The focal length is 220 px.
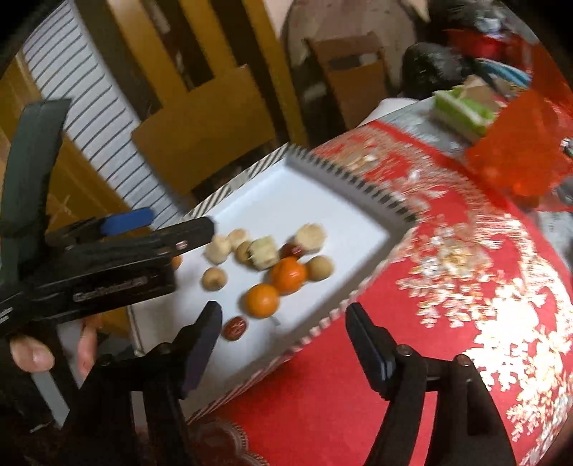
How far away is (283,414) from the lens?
0.16m

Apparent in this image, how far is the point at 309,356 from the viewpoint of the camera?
0.603 feet

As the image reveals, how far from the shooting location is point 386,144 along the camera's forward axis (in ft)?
1.02

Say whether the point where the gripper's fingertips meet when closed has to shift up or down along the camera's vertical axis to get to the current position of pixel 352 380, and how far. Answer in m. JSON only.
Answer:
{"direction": "down", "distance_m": 0.081}

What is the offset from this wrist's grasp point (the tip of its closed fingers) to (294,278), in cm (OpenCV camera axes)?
(1.0, -0.8, 7.1)

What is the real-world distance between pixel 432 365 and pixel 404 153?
327 mm

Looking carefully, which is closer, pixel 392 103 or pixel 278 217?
pixel 278 217

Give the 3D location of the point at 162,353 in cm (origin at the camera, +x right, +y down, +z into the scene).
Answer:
(-4.9, 4.4, 7.2)

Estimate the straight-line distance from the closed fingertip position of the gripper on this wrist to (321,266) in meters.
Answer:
0.09

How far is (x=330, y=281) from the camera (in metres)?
0.22

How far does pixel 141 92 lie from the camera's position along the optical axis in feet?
1.32

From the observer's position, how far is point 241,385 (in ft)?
0.49

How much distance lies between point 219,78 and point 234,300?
23.69 inches

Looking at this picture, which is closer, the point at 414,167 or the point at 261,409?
the point at 261,409

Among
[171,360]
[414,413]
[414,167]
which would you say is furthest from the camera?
[414,167]

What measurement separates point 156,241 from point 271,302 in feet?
0.40

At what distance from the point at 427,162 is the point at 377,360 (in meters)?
0.32

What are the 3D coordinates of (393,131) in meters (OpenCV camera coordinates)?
(0.205, -0.214, 0.328)

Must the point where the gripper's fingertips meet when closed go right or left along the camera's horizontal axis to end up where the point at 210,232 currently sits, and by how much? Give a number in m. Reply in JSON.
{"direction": "left", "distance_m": 0.051}

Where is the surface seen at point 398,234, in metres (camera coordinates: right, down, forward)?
(0.127, -0.014, 0.218)

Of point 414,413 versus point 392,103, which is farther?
point 392,103

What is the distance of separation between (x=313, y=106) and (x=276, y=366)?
86.7cm

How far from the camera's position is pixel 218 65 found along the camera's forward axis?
1.498 ft

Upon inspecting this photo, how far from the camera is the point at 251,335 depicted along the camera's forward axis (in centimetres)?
20.7

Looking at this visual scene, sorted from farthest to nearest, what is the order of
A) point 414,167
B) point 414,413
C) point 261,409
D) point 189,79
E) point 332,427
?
point 189,79, point 414,167, point 261,409, point 332,427, point 414,413

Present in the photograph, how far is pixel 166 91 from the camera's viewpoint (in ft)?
1.42
